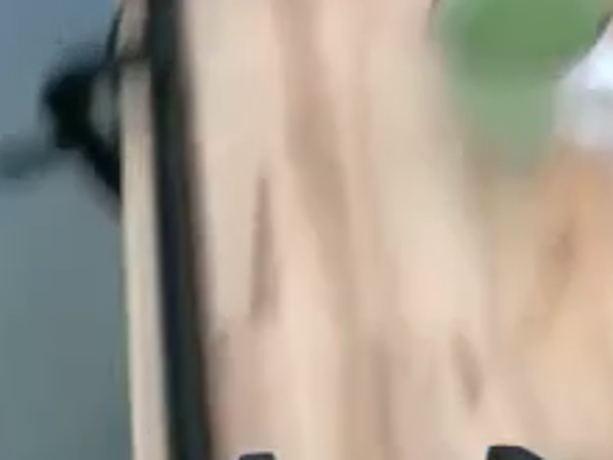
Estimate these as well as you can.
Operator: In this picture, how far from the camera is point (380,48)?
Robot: 61.3 centimeters.
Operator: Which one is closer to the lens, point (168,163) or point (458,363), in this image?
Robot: Point (458,363).
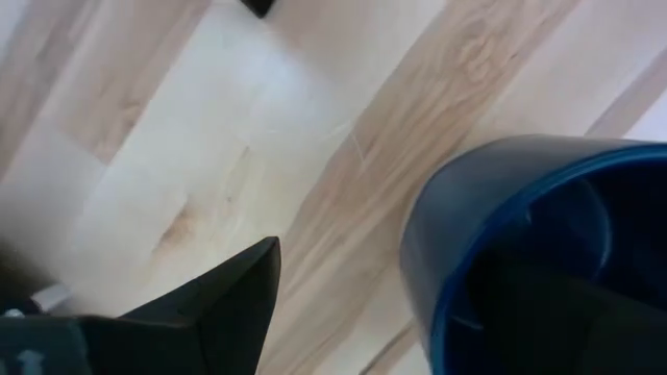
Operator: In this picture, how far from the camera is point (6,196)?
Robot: 18.5 centimeters.
